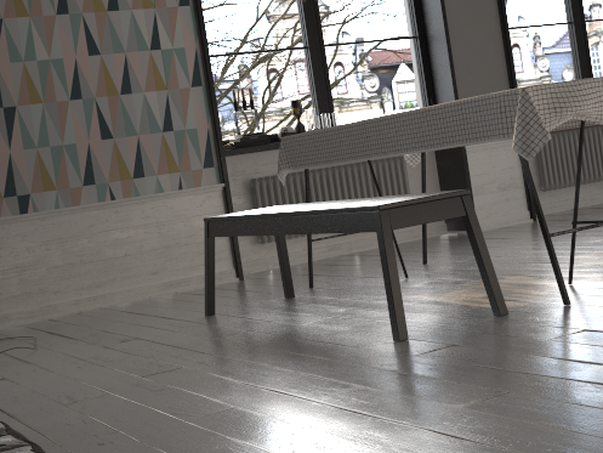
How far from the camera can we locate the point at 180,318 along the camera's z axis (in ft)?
16.6

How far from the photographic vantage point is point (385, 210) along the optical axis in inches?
143

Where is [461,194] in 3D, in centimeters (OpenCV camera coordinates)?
(56, -11, 379)

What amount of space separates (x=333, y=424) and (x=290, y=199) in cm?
438

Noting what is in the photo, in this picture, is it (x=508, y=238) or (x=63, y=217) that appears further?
(x=508, y=238)

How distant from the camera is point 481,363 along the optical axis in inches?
120

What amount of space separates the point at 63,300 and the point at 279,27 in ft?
119

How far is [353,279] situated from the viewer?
221 inches

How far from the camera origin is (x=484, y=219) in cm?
740

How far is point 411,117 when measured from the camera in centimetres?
437

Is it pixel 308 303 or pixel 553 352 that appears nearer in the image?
pixel 553 352

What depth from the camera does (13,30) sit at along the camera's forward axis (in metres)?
5.92

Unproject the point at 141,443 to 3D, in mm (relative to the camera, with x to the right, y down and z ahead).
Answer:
(-401, 543, 2698)

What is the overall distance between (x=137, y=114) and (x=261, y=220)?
2063 millimetres

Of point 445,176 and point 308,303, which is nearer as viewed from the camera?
point 308,303

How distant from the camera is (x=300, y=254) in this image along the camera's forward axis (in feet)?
23.1

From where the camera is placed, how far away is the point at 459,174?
736 centimetres

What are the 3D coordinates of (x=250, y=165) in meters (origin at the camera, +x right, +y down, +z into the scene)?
(-0.33, -0.39, 6.90)

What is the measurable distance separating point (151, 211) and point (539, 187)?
3174 millimetres

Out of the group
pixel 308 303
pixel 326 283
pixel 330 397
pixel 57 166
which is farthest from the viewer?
pixel 57 166

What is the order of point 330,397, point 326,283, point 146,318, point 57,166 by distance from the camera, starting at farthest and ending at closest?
1. point 57,166
2. point 326,283
3. point 146,318
4. point 330,397

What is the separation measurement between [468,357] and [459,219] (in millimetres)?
4357

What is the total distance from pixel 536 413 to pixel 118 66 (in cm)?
432
